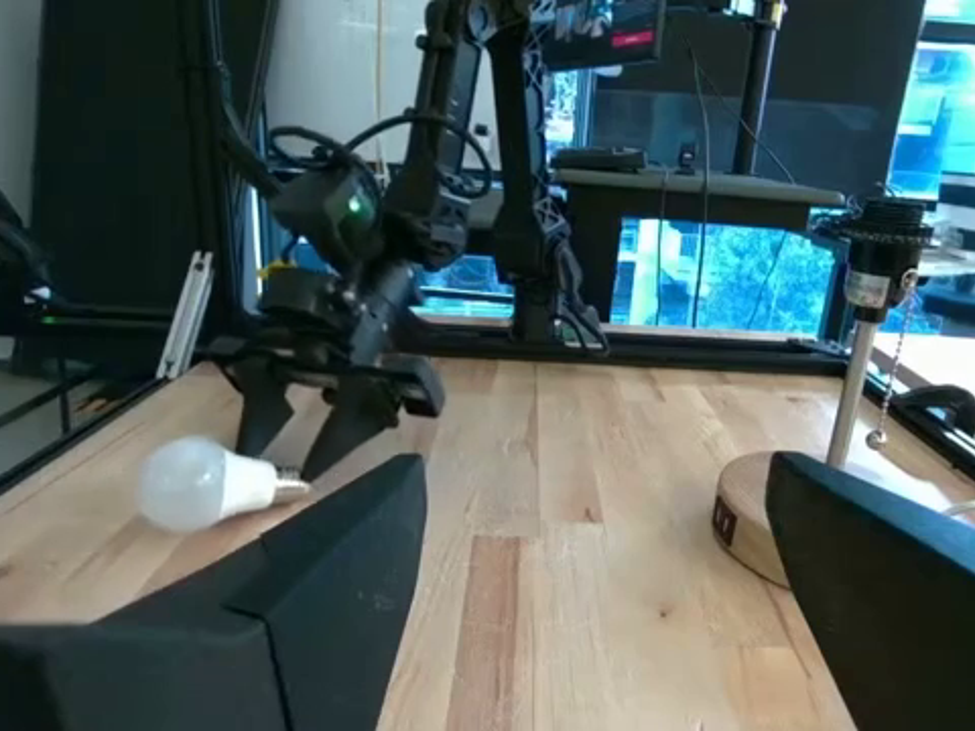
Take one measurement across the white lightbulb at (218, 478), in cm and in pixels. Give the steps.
Real size ~ 4.8 cm
Endpoints: (205, 439), (230, 514)
Size in the image = sqrt((230 - 205)**2 + (514 - 439)**2) = 79 px
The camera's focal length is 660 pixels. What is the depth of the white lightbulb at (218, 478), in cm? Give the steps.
Depth = focal length * real size / size in the image = 660 * 4.8 / 79 = 40.1 cm
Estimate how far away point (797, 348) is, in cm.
82.8
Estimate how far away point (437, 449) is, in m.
0.538
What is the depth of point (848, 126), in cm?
321.7
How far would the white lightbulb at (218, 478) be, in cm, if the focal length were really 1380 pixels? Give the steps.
Depth = focal length * real size / size in the image = 1380 * 4.8 / 79 = 83.8 cm
